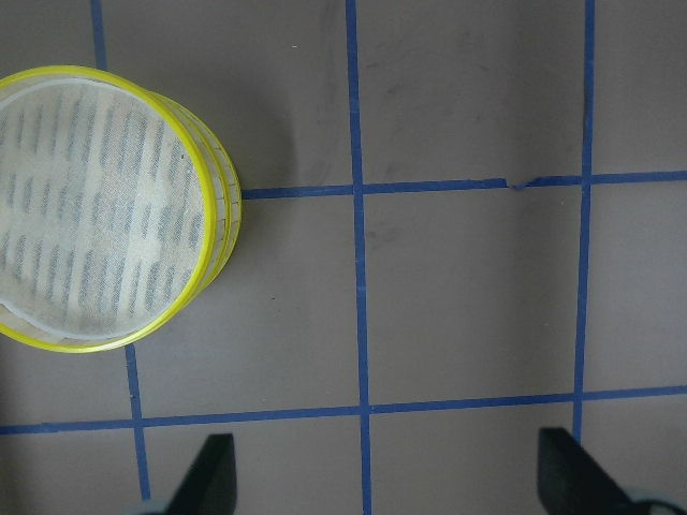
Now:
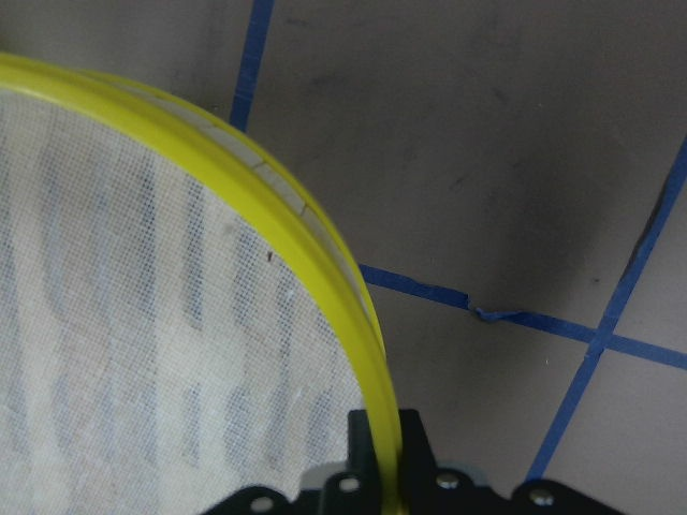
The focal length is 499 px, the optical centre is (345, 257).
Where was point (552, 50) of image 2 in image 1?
[501, 37]
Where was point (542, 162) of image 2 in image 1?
[517, 94]
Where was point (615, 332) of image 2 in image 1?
[592, 172]
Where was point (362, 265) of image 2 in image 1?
[441, 180]
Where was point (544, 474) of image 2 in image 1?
[588, 275]
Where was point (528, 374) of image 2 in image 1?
[554, 214]
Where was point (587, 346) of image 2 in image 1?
[580, 186]
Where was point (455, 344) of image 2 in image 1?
[507, 210]
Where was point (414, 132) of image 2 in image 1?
[447, 100]
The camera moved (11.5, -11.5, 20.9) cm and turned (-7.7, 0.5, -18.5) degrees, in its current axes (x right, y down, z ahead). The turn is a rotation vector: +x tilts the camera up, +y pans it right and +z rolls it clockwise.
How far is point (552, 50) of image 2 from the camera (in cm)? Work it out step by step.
Same point in image 1: (501, 37)
Lens distortion: small
Without the rotation = (501, 37) rotated by (7.7, -0.5, 18.5) degrees = (583, 20)
Shift in x = 583 - 552 = 31 px
Pixels from centre = 583 - 345 = 238 px
Depth = (focal length · move right - pixels from centre · move ahead) / shift = (499 · 11.5 - 238 · 20.9) / 31 = (5738.5 - 4974.2) / 31 = 764.3 / 31 = 24.7 cm
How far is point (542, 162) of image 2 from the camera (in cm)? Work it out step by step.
Same point in image 1: (517, 94)
Lens distortion: small
Without the rotation = (517, 94) rotated by (7.7, -0.5, 18.5) degrees = (576, 85)
Shift in y = 85 - 162 = -77 px
Pixels from centre = 85 - 257 = -172 px
Depth = (focal length · move down - pixels from centre · move ahead) / shift = (499 · (-11.5) - (-172) · 20.9) / (-77) = (-5738.5 - (-3594.8)) / (-77) = -2143.7 / (-77) = 27.8 cm
